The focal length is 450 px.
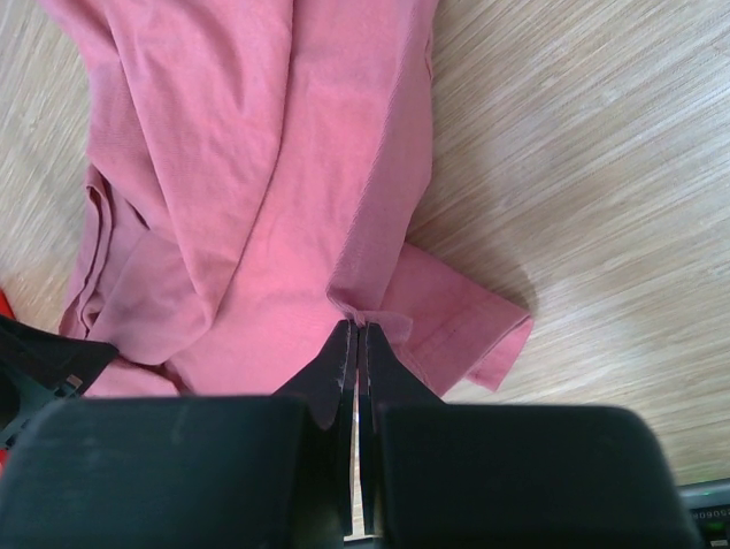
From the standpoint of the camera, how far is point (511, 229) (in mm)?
233

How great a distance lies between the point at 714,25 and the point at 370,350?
188 mm

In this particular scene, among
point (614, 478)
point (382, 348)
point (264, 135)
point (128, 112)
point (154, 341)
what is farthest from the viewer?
point (154, 341)

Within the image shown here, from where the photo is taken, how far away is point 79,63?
0.354m

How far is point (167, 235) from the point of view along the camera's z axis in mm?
336

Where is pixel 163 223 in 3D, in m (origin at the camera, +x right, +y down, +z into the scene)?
(-0.147, -0.037, 0.327)

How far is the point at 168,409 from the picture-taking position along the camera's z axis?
0.114ft

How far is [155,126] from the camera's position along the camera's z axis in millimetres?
282

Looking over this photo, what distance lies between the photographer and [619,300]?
21.9cm

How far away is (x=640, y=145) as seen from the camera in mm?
196

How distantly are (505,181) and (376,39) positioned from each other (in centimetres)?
10.0

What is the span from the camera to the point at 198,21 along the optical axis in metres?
0.264

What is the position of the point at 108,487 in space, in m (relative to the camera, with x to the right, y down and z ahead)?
(-0.018, 0.015, 0.031)

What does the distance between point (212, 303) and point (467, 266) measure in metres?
0.189

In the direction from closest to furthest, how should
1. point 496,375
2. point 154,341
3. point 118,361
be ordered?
1. point 496,375
2. point 154,341
3. point 118,361

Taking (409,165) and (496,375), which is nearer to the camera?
(409,165)

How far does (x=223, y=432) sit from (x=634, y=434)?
31 millimetres

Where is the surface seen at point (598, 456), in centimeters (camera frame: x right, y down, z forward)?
(1.7, 1.3, 3.2)

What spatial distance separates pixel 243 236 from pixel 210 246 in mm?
22

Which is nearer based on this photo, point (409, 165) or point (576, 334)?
point (409, 165)

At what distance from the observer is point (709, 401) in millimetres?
213

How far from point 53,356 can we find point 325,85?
27.8 cm

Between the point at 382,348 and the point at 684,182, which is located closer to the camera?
the point at 382,348
